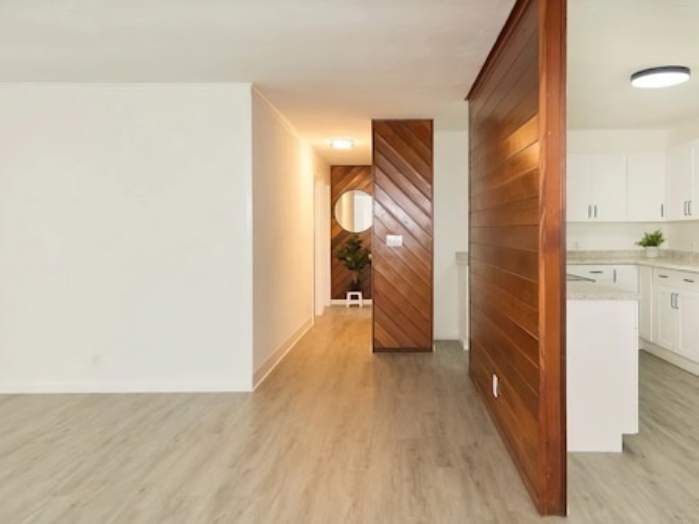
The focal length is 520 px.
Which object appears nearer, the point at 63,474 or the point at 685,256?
the point at 63,474

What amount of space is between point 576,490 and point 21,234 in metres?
4.61

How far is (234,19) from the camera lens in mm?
3069

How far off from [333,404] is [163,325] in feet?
5.26

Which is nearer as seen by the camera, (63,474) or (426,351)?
(63,474)

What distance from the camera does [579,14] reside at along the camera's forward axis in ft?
9.35

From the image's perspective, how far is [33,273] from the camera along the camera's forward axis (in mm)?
4671

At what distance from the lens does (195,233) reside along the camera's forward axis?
4532 mm

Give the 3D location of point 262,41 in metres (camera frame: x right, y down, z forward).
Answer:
(-0.54, -1.41, 3.39)

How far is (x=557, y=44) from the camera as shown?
231cm

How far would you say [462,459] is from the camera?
3007 mm

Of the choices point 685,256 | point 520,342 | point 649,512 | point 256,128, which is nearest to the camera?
point 649,512

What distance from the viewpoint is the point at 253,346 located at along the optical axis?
179 inches

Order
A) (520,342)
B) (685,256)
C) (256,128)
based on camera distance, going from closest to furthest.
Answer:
(520,342) < (256,128) < (685,256)

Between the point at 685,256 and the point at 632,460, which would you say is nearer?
the point at 632,460

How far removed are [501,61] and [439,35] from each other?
429mm

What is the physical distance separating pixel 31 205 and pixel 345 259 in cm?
519

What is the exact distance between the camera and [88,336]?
463cm

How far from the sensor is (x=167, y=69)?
13.4ft

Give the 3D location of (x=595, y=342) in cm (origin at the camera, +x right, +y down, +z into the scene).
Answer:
(148, 48, 300)

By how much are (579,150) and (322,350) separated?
12.8 ft

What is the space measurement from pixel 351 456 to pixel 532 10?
2628mm

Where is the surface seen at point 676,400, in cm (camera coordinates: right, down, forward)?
(258, 109, 388)
